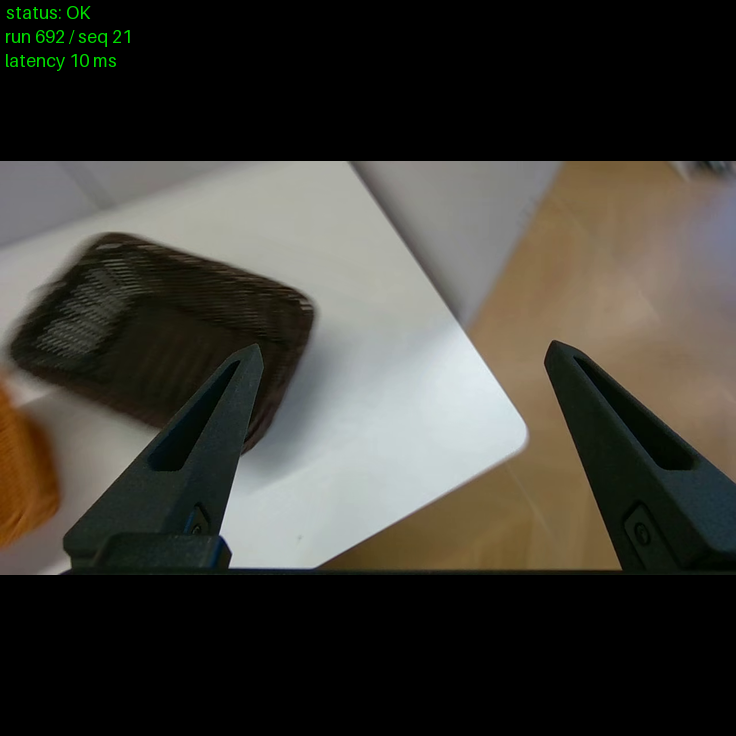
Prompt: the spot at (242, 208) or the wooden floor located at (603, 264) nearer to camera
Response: The spot at (242, 208).

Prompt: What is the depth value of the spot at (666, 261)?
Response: 1.40 m.

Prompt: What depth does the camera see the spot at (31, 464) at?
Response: 0.38 m.

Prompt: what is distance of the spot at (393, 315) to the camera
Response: 0.52 m.

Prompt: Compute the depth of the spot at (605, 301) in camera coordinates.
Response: 1.32 m.

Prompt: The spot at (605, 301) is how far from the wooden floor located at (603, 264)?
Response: 0.17 m.

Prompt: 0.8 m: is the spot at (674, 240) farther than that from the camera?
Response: Yes.

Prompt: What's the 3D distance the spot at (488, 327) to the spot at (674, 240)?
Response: 0.89 m.

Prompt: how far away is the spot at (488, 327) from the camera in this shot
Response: 1.26 m.

